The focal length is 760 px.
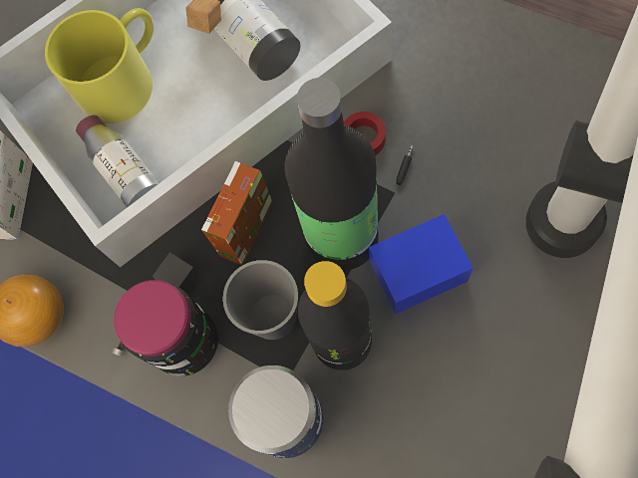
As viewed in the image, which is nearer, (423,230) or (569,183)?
(569,183)

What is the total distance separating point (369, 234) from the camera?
727mm

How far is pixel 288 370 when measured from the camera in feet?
2.162

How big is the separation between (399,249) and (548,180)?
0.190 meters

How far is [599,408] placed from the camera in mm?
388

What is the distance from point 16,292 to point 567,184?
1.723 ft

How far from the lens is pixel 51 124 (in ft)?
2.871

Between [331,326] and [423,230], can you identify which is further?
[423,230]

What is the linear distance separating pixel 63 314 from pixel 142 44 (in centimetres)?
31.7

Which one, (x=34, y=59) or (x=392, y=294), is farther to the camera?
(x=34, y=59)

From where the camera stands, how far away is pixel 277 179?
0.834 m

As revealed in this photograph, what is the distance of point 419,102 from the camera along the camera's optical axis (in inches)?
33.44

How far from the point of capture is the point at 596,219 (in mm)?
754

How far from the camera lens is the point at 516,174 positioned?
81.3 cm

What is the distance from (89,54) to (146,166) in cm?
16.5

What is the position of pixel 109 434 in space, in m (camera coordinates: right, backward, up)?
(-0.456, -1.656, -0.425)

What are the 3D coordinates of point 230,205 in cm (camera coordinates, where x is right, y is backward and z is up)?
(-8.5, -73.2, 3.2)
